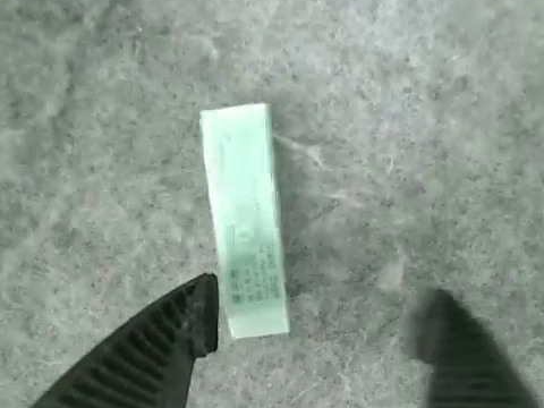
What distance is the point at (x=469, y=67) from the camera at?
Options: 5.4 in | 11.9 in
5.4 in
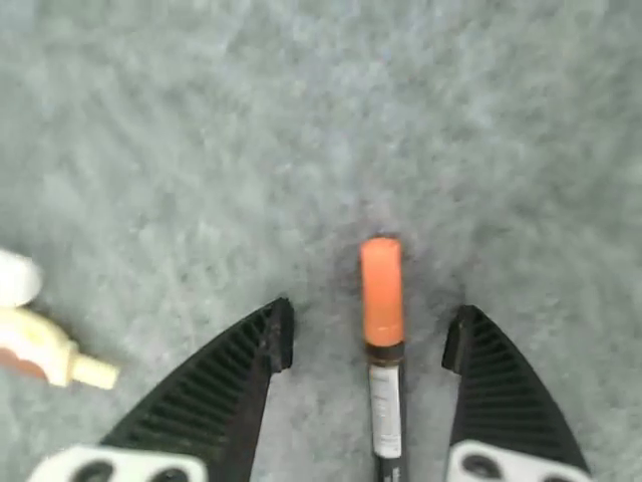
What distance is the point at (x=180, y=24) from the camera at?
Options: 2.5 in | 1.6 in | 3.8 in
3.8 in
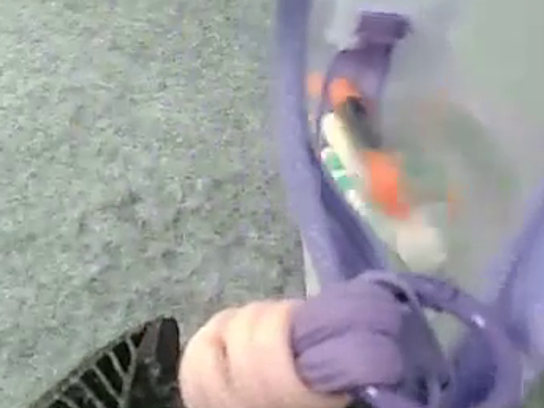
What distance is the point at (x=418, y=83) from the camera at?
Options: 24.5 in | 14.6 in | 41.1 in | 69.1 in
14.6 in
